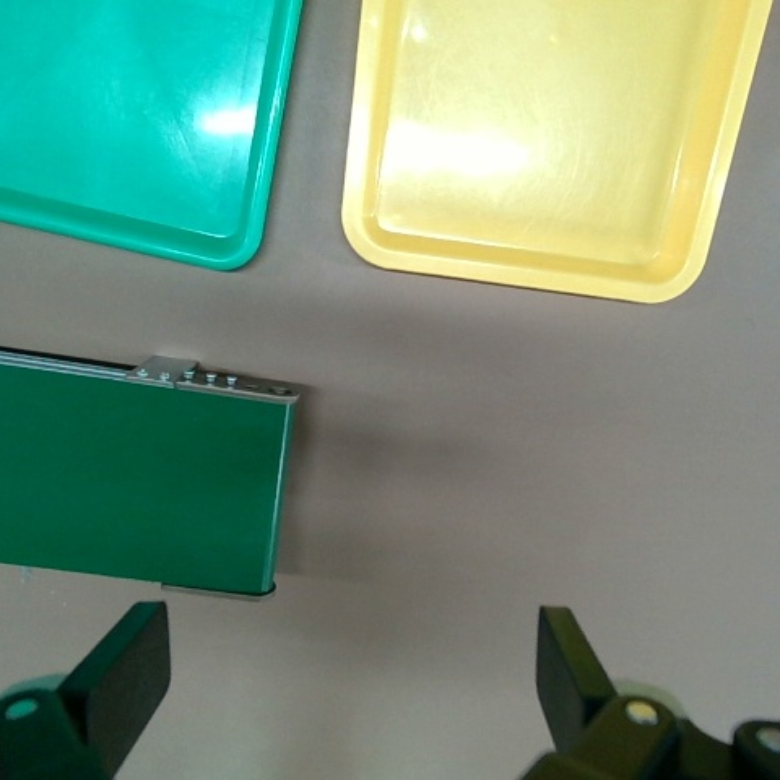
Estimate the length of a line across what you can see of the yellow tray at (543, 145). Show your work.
Physical size ≈ 26.1 cm
Opposite edges: (353, 116), (731, 153)
Apparent size = √((731 - 353)² + (153 - 116)²) = 380 px
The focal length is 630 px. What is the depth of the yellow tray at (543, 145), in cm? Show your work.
Distance = focal length × physical size / apparent size = 630 × 26.1 / 380 = 43.3 cm
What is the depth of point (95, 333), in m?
0.477
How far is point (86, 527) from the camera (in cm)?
44.5
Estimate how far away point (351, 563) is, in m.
0.538
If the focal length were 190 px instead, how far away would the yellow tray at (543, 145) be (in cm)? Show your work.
Distance = focal length × physical size / apparent size = 190 × 26.1 / 380 = 13.1 cm
